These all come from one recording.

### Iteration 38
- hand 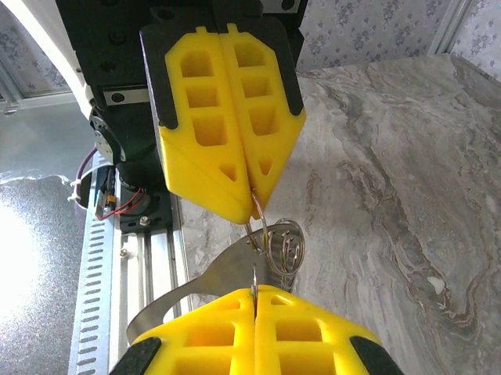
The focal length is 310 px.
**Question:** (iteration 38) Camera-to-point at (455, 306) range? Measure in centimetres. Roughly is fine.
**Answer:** 35 cm

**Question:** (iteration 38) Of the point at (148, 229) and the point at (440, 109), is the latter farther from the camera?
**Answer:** yes


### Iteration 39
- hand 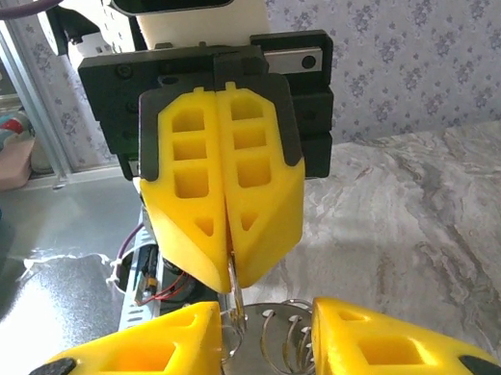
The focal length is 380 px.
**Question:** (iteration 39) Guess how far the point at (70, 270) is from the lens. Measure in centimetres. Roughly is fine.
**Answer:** 54 cm

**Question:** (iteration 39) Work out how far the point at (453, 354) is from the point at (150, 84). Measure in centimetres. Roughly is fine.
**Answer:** 13 cm

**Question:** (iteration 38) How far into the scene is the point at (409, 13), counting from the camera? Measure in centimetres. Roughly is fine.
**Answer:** 73 cm

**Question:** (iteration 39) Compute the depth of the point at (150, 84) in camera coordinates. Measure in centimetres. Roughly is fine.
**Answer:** 15 cm

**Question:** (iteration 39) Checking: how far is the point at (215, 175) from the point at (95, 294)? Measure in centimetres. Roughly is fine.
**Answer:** 46 cm

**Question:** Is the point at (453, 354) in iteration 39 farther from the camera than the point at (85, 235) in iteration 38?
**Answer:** no

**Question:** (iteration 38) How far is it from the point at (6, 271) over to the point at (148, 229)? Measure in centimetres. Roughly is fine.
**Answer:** 18 cm

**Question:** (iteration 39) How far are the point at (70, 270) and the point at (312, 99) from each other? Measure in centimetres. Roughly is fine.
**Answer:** 50 cm

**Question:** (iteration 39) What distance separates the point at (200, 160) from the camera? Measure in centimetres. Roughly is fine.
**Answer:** 12 cm

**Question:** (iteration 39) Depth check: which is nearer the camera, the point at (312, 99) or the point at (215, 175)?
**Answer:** the point at (215, 175)

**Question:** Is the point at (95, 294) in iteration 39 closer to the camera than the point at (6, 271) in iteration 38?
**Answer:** no

